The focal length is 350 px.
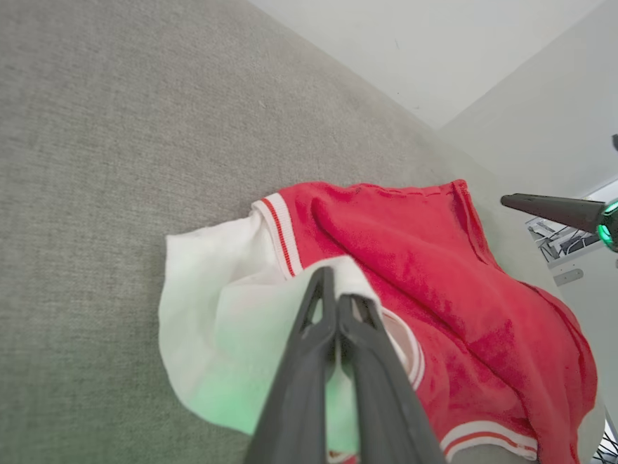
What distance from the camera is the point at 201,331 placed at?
5.03 inches

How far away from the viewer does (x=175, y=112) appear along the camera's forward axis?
180 millimetres

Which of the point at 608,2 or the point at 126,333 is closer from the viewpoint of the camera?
the point at 126,333

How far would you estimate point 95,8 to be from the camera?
184mm

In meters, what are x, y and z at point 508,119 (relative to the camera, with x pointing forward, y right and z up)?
(0.824, 0.500, 0.285)

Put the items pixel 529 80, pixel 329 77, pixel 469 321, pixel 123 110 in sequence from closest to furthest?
pixel 123 110, pixel 469 321, pixel 329 77, pixel 529 80

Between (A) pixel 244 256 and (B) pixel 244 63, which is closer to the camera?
(A) pixel 244 256

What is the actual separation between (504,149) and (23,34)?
1.040 metres

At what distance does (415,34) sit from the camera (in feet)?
1.838

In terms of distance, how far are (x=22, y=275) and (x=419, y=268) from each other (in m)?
0.190

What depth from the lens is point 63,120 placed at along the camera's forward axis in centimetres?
14.6

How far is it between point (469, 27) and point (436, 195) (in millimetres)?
434

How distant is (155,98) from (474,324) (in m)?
0.236

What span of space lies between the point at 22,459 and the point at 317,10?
56.5cm

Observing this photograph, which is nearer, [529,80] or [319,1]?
[319,1]

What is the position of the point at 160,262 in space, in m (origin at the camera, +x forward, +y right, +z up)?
(0.144, -0.059, -0.012)

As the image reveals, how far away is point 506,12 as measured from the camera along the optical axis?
21.58 inches

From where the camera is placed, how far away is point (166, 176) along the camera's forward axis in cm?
16.1

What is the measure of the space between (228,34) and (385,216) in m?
0.170

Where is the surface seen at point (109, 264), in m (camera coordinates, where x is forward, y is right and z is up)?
(0.133, -0.073, -0.012)

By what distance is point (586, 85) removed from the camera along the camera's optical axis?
2.487ft

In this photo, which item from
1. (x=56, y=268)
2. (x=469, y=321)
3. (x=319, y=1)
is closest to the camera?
(x=56, y=268)

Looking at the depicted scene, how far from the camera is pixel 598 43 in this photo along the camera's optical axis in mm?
653
